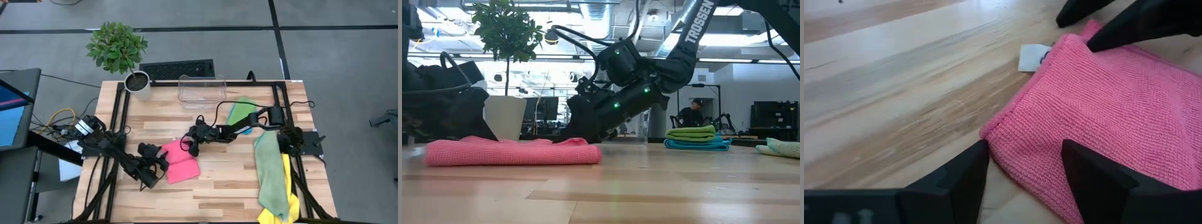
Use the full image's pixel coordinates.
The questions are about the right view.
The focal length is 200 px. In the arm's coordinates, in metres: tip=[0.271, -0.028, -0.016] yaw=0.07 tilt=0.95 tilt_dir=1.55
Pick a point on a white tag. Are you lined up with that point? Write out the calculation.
White tag: pixel (1031, 57)
Spot straight below the gripper: (1023, 149)
Offset right in the picture ≈ 0.010 m
Offset up in the picture ≈ 0.076 m
Picture right, in the arm's axes = (cos(yaw), sin(yaw)) = (cos(0.07), sin(0.07)) = (0.998, 0.070)
Picture up, in the arm's axes = (-sin(yaw), cos(yaw)) = (-0.070, 0.998)
Move = offset right · picture right + offset up · picture up = 0.010 · (0.998, 0.070) + 0.076 · (-0.070, 0.998) = (0.005, 0.077) m
New position = tip + move = (0.271, -0.028) + (0.005, 0.077) = (0.276, 0.049) m
Distance to move = √(0.005² + 0.077²) = 0.077 m
Lined up (within 0.02 m)? 0.077 ≥ 0.02, so no
